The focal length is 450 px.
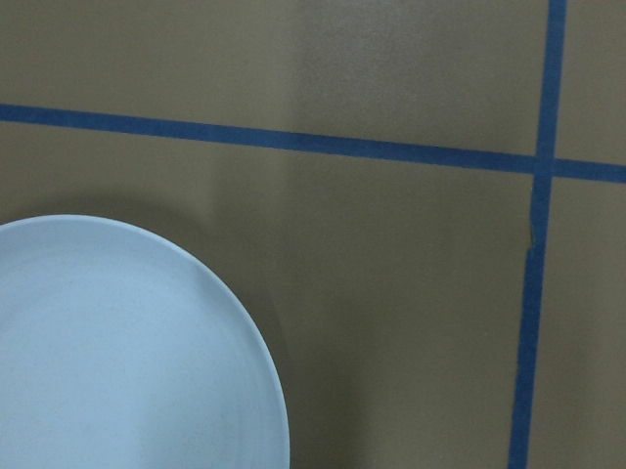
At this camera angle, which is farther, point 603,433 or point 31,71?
point 31,71

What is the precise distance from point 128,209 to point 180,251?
0.172ft

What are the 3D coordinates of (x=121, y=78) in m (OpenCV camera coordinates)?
(-0.110, -0.088, 0.258)

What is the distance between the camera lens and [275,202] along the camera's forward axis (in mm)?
250

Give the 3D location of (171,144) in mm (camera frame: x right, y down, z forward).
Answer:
(-80, -50, 255)

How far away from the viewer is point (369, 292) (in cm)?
24.5

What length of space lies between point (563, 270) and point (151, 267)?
220 mm

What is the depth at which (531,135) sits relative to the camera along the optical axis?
24.6 centimetres

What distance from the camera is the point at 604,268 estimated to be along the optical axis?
24.1cm

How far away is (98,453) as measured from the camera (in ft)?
0.796

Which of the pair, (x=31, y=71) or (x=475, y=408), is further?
(x=31, y=71)

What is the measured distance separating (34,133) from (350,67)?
184 mm

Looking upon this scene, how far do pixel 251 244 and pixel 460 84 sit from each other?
0.145 meters

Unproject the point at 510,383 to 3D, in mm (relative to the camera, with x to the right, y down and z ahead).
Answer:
(104, 80, 239)

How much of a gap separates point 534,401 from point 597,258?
0.272 feet

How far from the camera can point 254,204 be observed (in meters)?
0.251

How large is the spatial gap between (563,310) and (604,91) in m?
0.121

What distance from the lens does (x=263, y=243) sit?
0.249m

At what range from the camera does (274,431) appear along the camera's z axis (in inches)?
8.89

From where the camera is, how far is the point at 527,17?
0.250 metres
